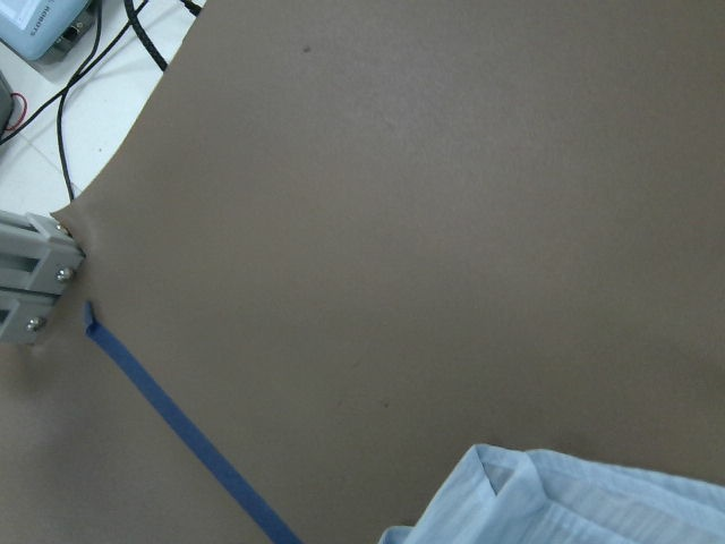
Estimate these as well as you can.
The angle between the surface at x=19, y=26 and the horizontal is 6 deg.
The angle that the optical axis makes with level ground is 65 deg.
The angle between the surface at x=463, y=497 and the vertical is 82 deg.
